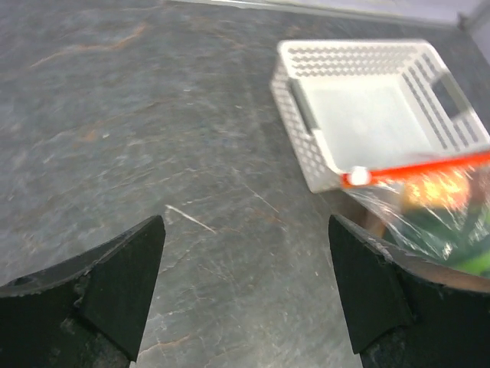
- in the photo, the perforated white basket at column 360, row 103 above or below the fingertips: above
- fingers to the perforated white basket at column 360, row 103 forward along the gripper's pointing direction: 358 millimeters
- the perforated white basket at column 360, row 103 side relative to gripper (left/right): right
